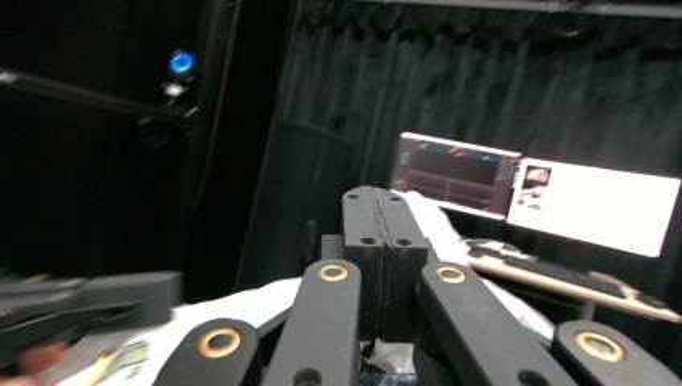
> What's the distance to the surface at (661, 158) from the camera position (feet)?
The surface at (661, 158) sits 6 ft from the camera.
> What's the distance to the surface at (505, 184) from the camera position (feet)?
The surface at (505, 184) sits 6 ft from the camera.
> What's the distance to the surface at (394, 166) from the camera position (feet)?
The surface at (394, 166) sits 6 ft from the camera.
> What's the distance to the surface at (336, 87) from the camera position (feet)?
The surface at (336, 87) sits 8 ft from the camera.
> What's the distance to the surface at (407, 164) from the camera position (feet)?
The surface at (407, 164) sits 6 ft from the camera.
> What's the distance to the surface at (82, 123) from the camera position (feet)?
The surface at (82, 123) sits 4 ft from the camera.
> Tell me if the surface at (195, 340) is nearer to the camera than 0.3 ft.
yes
